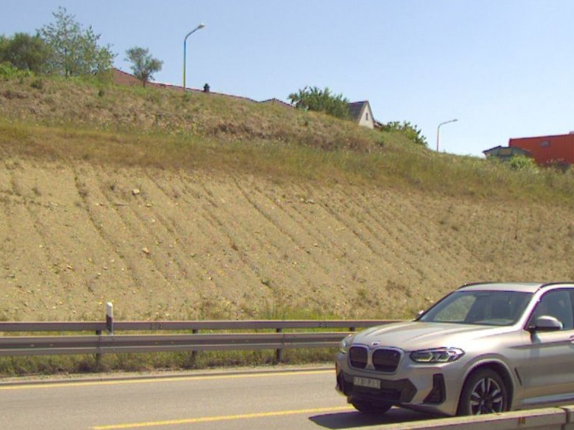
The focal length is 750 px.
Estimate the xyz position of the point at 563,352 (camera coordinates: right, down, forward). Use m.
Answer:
(3.24, 1.58, 9.23)

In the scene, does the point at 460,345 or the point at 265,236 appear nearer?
the point at 460,345

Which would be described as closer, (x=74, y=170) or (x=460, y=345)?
(x=460, y=345)

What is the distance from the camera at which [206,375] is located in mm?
12446

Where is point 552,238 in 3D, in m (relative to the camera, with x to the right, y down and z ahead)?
(11.77, 1.10, 35.51)

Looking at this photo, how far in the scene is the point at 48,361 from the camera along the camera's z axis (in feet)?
40.2

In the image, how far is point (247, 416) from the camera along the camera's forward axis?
8.46 metres

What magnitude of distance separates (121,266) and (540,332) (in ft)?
41.3

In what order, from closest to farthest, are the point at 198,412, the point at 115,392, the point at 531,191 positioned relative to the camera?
the point at 198,412 → the point at 115,392 → the point at 531,191

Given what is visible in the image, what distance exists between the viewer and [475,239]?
103 feet

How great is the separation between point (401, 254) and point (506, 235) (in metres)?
8.26

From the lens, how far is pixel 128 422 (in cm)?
777

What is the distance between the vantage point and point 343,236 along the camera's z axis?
26523 mm

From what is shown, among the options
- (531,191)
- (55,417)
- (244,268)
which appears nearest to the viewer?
(55,417)

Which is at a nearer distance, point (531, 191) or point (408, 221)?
point (408, 221)

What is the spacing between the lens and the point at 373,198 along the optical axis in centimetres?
3111

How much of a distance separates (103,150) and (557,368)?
1893 centimetres

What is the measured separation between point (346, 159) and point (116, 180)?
13.1 m

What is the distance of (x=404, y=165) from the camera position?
3594 cm

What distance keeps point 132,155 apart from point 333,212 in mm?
7768

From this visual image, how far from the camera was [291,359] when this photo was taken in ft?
49.0

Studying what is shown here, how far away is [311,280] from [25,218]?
8547 mm

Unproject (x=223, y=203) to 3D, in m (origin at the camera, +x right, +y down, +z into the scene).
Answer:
(-2.15, -0.36, 25.20)
